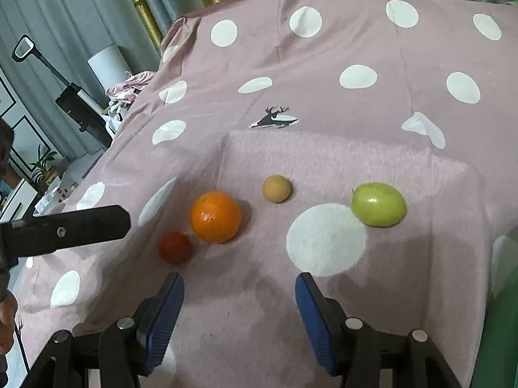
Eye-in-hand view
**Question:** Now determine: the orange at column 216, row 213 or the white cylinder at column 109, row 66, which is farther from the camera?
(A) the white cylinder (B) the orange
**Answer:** A

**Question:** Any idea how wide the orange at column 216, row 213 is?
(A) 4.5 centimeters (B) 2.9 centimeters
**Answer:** A

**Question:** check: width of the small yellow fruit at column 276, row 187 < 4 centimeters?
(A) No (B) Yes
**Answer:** B

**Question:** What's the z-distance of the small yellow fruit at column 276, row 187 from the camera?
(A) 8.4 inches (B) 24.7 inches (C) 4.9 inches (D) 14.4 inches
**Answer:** A

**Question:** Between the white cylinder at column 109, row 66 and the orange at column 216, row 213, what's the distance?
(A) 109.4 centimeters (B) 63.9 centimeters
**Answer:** A

